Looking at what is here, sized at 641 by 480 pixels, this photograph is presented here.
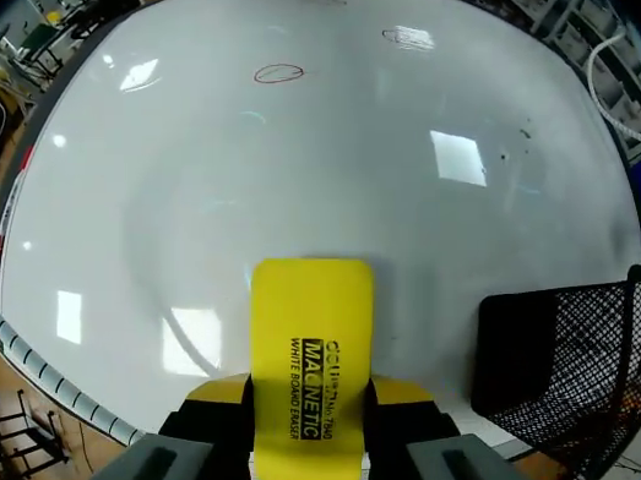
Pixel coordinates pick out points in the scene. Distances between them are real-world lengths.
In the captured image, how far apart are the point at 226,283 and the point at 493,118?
23.0 cm

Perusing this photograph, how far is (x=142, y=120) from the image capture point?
15.6cm

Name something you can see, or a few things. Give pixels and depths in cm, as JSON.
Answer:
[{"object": "eraser", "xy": [311, 323], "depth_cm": 9.0}]

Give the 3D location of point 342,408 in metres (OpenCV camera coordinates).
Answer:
(0.009, 0.064, 0.083)

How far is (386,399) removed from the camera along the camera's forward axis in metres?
0.074

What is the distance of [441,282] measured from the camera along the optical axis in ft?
0.416

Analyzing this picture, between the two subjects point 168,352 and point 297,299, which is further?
point 168,352

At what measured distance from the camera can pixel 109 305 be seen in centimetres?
12.0

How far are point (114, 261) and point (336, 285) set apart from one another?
141 millimetres

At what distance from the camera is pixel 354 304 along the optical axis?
94mm

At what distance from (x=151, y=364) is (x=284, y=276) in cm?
10.2

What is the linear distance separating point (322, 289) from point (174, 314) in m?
0.087

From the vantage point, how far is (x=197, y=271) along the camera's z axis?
0.126 metres

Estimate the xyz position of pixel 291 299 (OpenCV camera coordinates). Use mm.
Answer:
(-11, 22, 93)

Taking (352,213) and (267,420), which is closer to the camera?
(267,420)

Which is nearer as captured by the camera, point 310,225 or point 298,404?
point 298,404

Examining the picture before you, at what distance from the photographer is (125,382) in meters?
0.108

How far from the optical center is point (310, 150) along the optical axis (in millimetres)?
145
